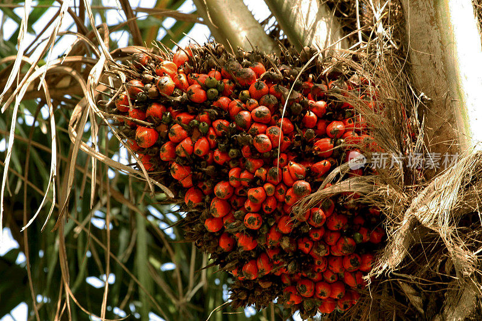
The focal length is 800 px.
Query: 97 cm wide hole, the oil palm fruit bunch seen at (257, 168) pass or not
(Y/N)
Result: Y
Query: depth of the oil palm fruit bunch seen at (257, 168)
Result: 105.3 cm
